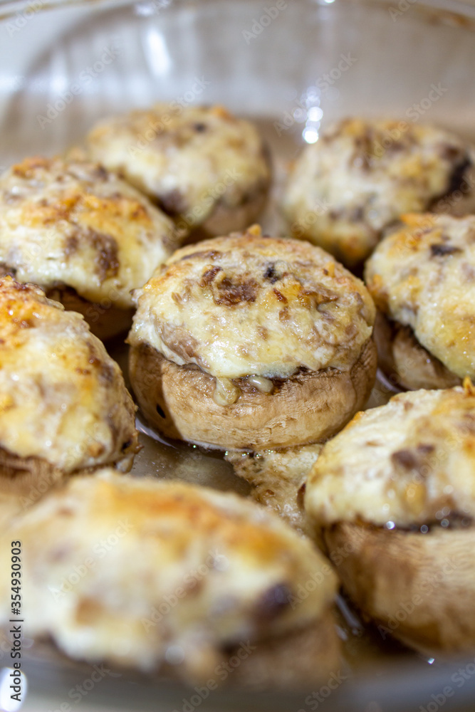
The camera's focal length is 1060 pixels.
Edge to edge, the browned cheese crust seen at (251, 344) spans 4.4 cm.
